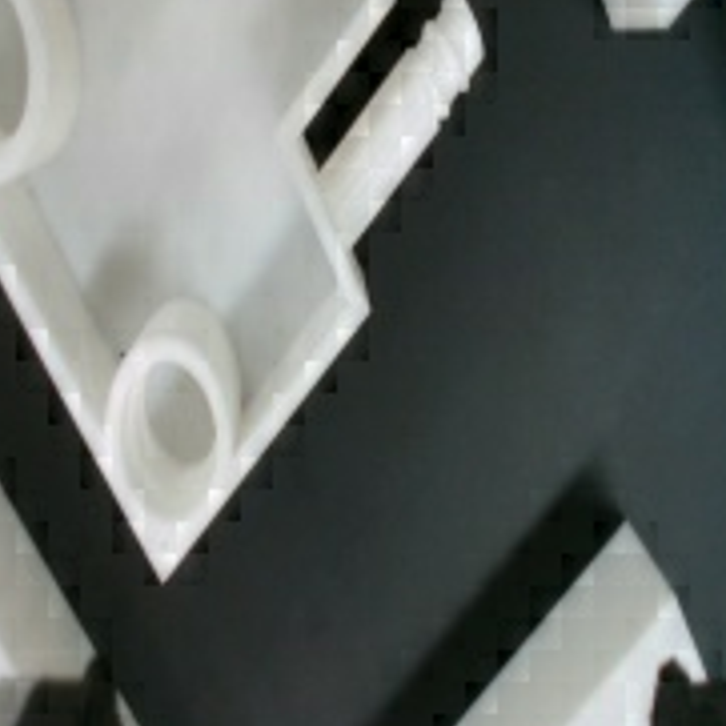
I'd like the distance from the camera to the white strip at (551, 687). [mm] 195
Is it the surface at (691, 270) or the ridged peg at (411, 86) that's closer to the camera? ridged peg at (411, 86)
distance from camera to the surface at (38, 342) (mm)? 160
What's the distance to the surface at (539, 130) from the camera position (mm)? 188
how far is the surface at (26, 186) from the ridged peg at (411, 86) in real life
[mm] 109
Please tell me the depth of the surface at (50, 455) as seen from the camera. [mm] 192
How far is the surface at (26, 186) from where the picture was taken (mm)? 178
